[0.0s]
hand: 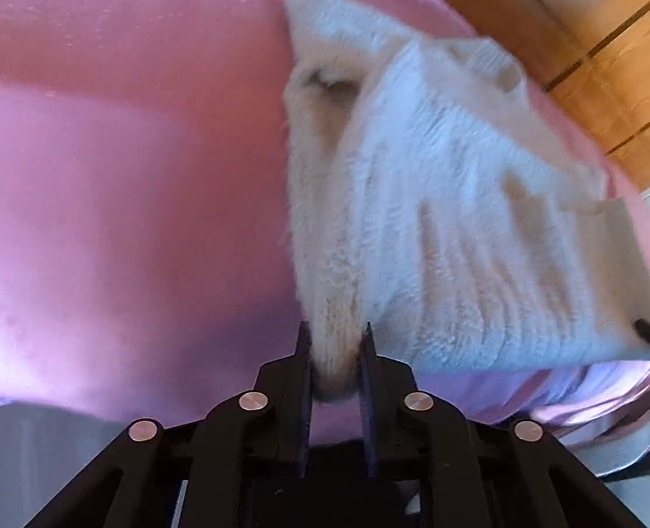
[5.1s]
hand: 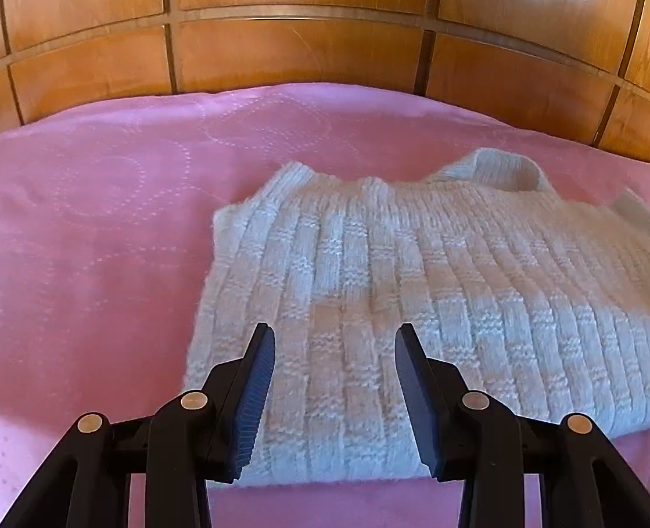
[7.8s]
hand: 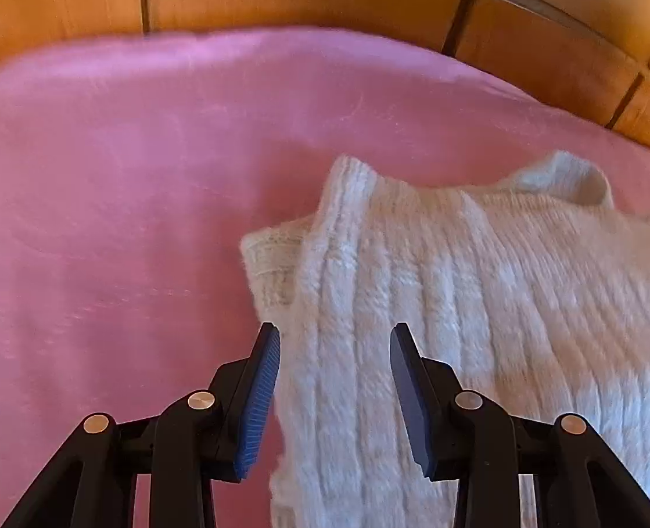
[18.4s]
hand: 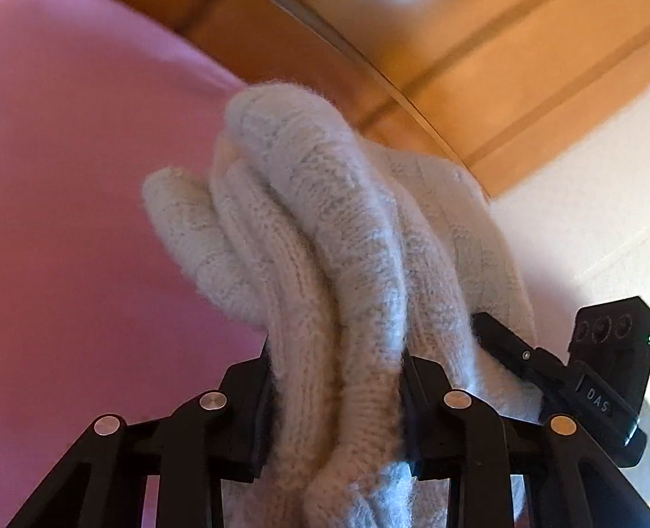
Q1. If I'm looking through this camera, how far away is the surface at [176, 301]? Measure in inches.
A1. 8.2

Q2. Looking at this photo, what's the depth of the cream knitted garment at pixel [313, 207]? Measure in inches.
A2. 3.9

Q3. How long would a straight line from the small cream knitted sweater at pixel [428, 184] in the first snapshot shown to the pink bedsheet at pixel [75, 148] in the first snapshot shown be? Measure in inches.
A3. 7.2

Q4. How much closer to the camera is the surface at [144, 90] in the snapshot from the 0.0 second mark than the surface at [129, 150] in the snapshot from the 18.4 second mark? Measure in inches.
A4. 3.2

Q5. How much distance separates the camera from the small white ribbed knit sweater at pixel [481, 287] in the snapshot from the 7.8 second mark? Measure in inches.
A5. 6.5

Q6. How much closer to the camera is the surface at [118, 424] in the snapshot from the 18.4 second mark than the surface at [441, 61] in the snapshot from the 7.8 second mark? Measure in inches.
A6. 11.7

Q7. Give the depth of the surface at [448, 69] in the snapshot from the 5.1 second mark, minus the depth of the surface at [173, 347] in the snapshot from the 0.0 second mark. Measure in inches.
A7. 13.1

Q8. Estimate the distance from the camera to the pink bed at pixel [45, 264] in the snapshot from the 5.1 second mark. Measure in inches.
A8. 9.2

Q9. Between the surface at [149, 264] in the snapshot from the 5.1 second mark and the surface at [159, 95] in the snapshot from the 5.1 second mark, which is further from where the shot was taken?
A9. surface at [159, 95] in the snapshot from the 5.1 second mark

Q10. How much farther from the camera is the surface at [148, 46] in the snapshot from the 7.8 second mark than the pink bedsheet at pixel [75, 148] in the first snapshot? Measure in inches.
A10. 6.9

